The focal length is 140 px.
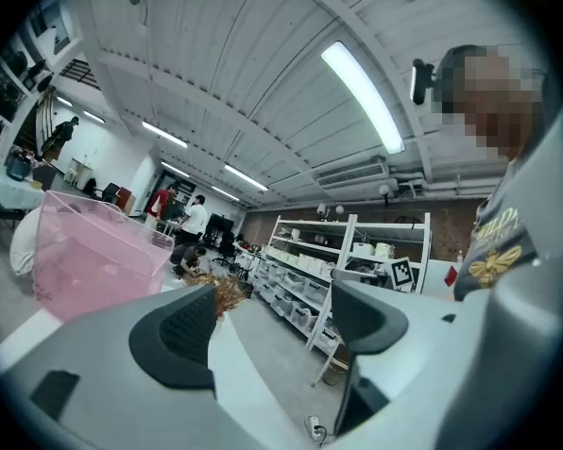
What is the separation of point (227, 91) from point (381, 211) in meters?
3.10

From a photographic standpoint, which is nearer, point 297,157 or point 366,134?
point 366,134

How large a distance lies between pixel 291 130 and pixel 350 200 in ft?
5.82

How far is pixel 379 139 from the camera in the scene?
1.50 metres

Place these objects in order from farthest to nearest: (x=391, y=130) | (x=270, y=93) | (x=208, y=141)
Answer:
(x=208, y=141), (x=270, y=93), (x=391, y=130)

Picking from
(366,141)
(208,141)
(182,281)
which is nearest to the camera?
(366,141)

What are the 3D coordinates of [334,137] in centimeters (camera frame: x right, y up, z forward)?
(77.4, 124.5, 177.9)

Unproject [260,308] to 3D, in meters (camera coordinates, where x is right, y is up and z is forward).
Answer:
(-0.383, -1.555, 2.459)

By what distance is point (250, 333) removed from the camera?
163.0 centimetres

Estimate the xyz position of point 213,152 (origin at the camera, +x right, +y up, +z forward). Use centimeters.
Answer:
(-175.4, 189.2, 324.2)

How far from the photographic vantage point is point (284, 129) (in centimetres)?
194.8

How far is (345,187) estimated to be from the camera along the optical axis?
7.749 feet

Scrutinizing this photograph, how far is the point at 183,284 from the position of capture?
6.720 feet

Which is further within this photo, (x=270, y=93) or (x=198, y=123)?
(x=198, y=123)

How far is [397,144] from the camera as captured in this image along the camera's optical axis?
1099 mm

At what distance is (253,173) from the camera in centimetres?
376.8

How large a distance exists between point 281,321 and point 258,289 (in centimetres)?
87.7

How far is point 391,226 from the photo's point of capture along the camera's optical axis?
1.51 m

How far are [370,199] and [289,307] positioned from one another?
2335 mm

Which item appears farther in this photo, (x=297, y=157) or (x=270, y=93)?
(x=297, y=157)

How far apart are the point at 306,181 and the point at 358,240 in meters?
1.73

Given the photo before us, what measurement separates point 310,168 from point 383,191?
4.562 feet

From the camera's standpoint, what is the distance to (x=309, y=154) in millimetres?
2326
